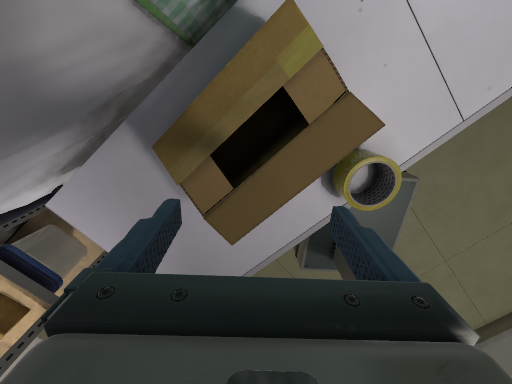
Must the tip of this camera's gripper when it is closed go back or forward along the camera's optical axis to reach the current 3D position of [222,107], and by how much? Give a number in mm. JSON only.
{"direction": "forward", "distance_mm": 110}

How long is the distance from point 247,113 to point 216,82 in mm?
49

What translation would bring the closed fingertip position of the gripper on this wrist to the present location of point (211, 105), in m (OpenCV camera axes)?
(-0.053, -0.119, 0.110)

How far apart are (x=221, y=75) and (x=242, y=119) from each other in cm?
5.3

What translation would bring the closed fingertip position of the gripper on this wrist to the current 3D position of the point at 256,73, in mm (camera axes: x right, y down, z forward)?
(0, -151, 98)

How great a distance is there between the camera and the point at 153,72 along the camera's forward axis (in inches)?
16.54

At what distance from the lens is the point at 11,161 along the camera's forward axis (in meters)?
0.325

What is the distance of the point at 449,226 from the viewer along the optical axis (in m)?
1.352

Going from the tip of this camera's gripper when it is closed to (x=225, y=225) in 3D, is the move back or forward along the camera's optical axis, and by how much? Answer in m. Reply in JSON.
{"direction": "forward", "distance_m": 0.156}

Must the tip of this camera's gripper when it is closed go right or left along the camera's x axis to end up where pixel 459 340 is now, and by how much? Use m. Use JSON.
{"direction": "right", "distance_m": 0.052}

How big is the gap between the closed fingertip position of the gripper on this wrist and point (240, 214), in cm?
15.2

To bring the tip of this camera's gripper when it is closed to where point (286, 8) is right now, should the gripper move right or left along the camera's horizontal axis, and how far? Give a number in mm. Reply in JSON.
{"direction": "right", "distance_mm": 31}

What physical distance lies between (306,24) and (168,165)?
0.227 metres

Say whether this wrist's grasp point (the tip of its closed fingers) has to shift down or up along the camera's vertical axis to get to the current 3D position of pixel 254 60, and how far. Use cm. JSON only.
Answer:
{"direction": "up", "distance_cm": 16.3}

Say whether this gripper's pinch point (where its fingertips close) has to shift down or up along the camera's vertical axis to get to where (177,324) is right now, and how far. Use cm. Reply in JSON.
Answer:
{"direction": "down", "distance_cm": 1.7}

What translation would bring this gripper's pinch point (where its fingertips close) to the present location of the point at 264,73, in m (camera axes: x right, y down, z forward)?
(0.009, -0.151, 0.098)

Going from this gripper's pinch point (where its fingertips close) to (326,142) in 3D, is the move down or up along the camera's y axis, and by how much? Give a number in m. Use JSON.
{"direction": "up", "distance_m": 0.077}

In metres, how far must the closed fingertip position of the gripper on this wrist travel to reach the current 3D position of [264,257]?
0.362

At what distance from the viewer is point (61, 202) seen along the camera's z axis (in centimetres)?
44.2

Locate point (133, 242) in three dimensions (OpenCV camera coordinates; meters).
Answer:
(-0.058, 0.024, 0.108)
